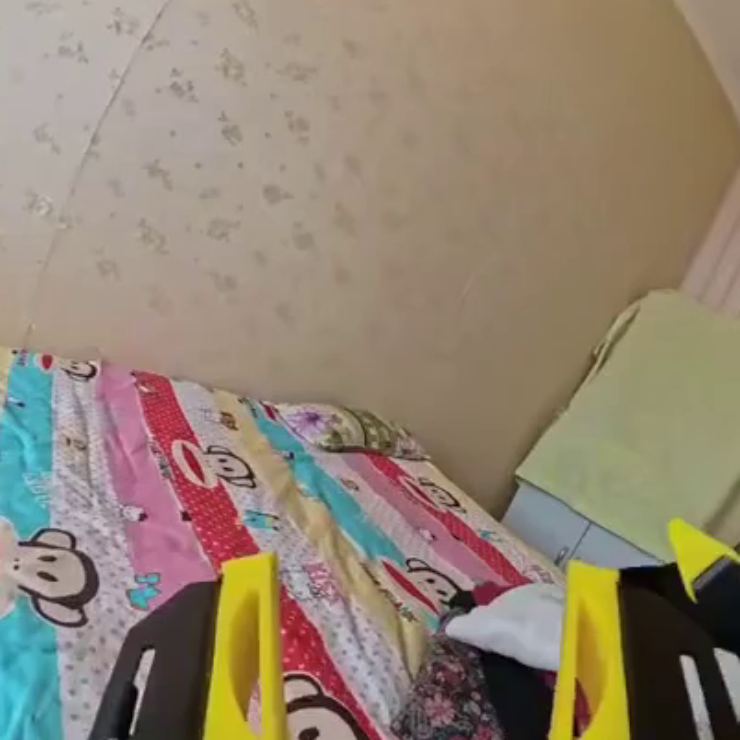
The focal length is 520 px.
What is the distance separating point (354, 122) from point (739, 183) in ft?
6.941

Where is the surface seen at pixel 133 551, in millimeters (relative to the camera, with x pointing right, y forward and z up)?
(-304, 599, -206)

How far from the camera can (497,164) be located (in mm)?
1705

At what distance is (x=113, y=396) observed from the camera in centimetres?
111.8

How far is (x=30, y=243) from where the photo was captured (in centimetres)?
112.3

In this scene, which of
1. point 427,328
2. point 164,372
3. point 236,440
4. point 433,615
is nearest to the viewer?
point 433,615

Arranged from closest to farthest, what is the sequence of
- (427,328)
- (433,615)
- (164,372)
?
1. (433,615)
2. (164,372)
3. (427,328)

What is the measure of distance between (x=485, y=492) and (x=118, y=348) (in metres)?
1.529

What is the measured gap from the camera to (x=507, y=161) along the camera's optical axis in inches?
67.45

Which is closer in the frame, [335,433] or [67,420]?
[67,420]

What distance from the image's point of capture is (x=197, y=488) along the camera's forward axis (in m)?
0.853

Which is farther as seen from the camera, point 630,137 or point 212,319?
point 630,137

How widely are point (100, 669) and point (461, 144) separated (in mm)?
1650

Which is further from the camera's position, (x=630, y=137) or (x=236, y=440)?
(x=630, y=137)

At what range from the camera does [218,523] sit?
0.756m

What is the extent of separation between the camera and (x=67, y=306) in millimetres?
1204

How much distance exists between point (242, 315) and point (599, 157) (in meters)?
1.441

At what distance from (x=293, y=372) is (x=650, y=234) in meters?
1.689

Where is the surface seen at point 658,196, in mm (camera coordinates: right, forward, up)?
(1205, 2122, 856)

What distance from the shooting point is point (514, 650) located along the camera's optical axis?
48.4 centimetres

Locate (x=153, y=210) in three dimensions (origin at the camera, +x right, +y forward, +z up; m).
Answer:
(-0.521, 1.260, 0.419)

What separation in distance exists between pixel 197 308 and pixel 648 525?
1.663m

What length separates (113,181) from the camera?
1.190m
